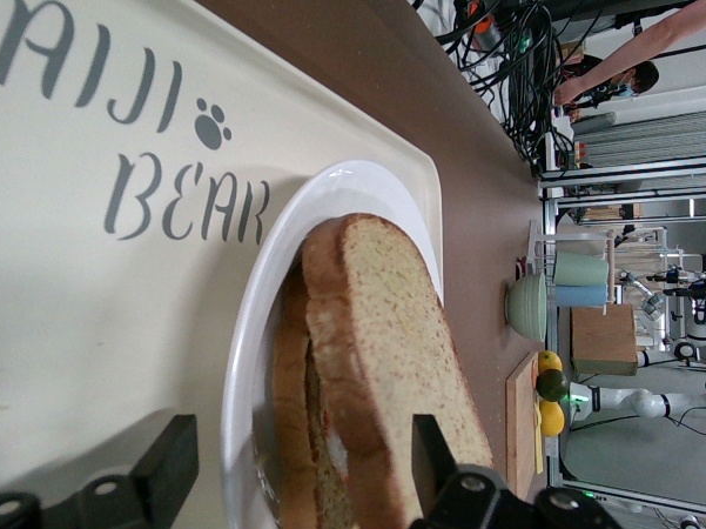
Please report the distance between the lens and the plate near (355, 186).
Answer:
227 millimeters
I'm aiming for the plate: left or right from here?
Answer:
right
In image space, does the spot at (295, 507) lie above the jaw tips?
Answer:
no
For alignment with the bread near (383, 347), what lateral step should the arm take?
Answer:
30 millimeters right
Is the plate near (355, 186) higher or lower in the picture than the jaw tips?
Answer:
higher
